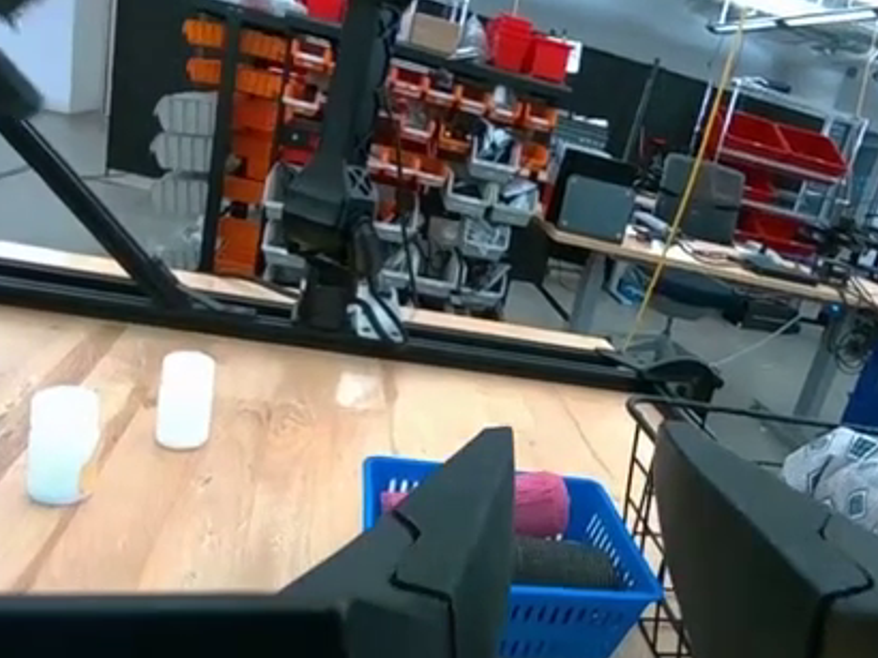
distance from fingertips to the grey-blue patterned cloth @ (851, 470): 36.3 centimeters.
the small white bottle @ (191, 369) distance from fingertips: 42.7 centimeters.
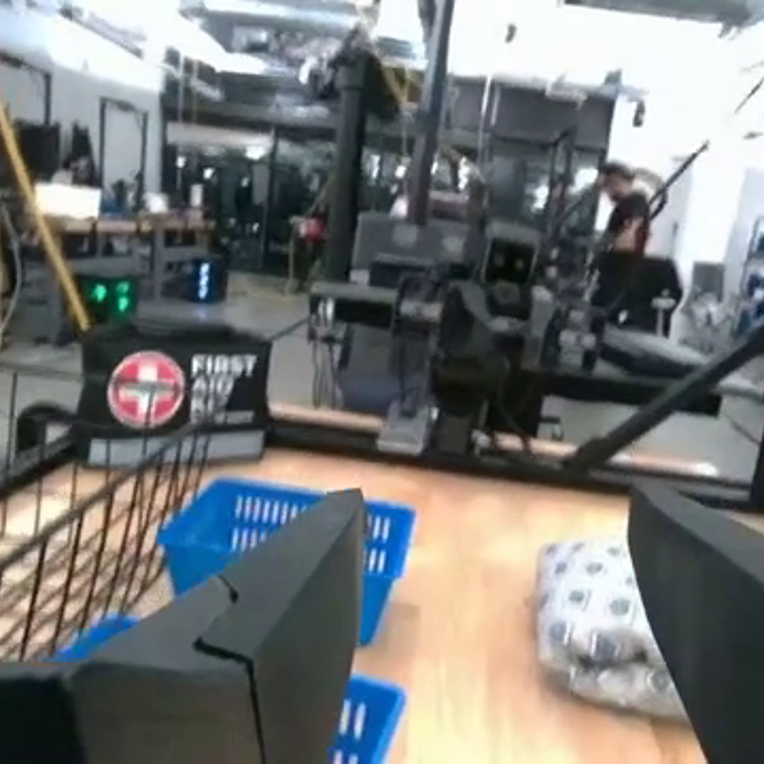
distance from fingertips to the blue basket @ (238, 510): 43.2 centimeters.
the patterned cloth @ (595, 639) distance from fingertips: 32.0 centimeters.
